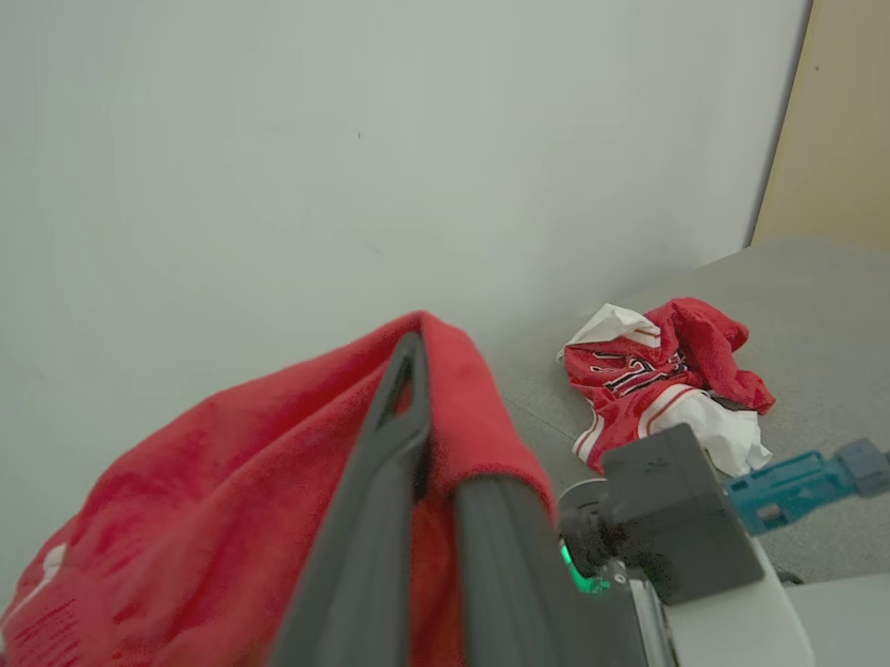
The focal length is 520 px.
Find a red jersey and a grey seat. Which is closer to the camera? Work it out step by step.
Red jersey: pixel (658, 379), depth ≈ 53.6 cm
Grey seat: pixel (886, 327), depth ≈ 66.7 cm
Compare the depths: 53.6 < 66.7
Closer to the camera: red jersey
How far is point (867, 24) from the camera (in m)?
1.188
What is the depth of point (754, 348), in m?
0.637
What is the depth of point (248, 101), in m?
0.597
